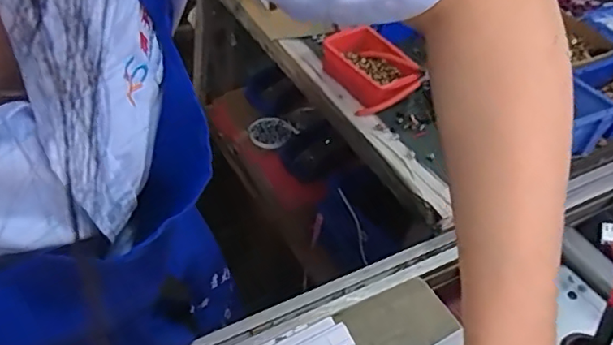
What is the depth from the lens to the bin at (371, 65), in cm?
93.1
